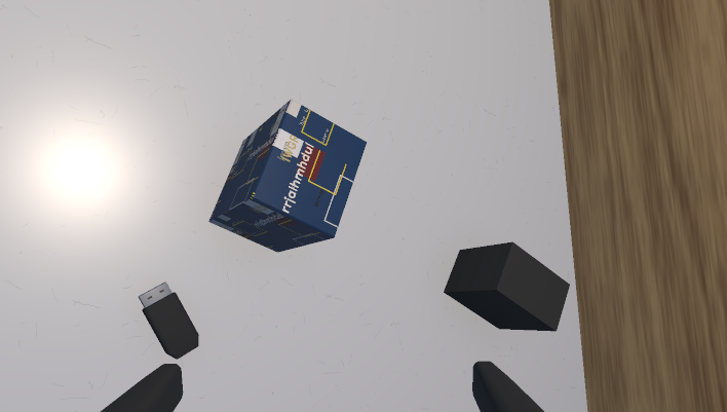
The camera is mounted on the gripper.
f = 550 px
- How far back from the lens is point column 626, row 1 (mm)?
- It's about 655 millimetres away.
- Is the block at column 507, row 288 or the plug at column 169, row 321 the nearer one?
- Closer: the plug
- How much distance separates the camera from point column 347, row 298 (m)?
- Around 0.406 metres.
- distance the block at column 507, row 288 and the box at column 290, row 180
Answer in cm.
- Best guess: 19.2 centimetres.
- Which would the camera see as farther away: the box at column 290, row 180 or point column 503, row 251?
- The farther one is point column 503, row 251.
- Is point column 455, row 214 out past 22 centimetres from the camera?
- Yes
